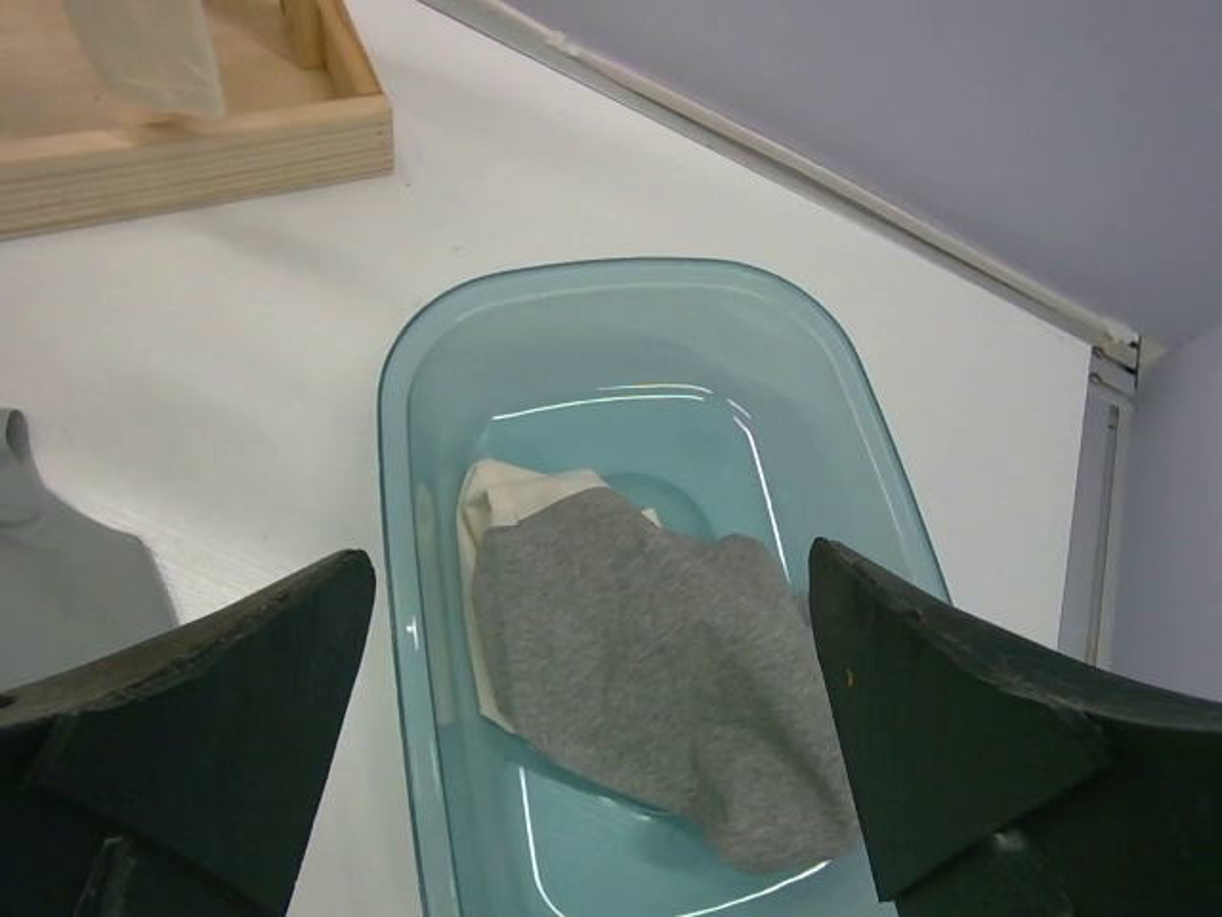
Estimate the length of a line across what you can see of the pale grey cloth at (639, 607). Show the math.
Real size ≈ 15.6 cm
Endpoints: (611, 491), (691, 820)
Apparent size = √((691 − 611)² + (820 − 491)²) = 339 px
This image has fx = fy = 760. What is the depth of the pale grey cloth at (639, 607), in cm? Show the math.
Distance = focal length × real size ÷ apparent size = 760 × 15.6 ÷ 339 = 35.0 cm
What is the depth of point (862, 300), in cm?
54.9
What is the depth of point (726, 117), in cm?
59.8
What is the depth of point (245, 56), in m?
0.504
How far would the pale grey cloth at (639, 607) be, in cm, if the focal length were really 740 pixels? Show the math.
Distance = focal length × real size ÷ apparent size = 740 × 15.6 ÷ 339 = 34.1 cm
